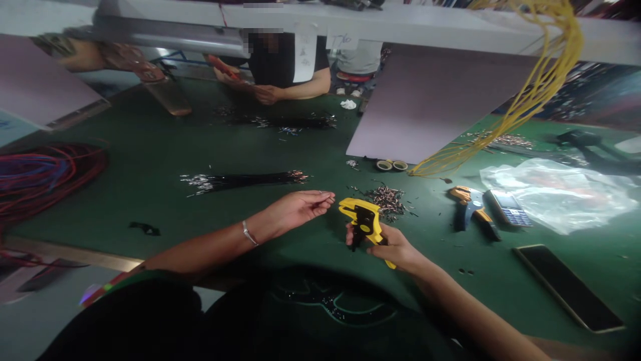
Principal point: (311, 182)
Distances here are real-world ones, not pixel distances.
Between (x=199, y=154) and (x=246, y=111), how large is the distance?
308 millimetres

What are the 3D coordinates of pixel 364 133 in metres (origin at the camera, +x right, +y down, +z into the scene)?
(0.142, -0.172, 0.421)

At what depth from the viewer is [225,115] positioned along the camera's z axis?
0.609m

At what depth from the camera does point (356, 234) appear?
1.070 feet

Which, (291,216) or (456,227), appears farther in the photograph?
(456,227)

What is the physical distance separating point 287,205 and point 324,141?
1.222 feet

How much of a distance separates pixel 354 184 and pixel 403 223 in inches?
6.76

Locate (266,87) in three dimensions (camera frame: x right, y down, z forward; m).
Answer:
(-0.166, -0.465, 0.591)

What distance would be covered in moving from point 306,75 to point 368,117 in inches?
8.64

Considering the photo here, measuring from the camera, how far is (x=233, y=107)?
64.4 centimetres

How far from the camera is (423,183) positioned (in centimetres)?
45.9

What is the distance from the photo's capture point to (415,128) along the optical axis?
379 millimetres

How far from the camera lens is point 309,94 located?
69.5 centimetres

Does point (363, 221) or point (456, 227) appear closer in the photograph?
point (363, 221)

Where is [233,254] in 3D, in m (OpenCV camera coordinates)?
(-0.128, 0.157, 0.261)

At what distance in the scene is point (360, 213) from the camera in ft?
0.837

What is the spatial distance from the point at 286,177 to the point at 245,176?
117 millimetres

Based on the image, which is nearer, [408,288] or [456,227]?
[408,288]

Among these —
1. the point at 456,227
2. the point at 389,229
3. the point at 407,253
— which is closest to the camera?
the point at 407,253

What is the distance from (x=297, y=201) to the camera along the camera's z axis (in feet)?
0.924

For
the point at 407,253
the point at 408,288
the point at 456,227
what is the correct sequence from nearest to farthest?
the point at 407,253 < the point at 408,288 < the point at 456,227

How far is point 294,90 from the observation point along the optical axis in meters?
0.666

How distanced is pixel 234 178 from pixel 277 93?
509mm
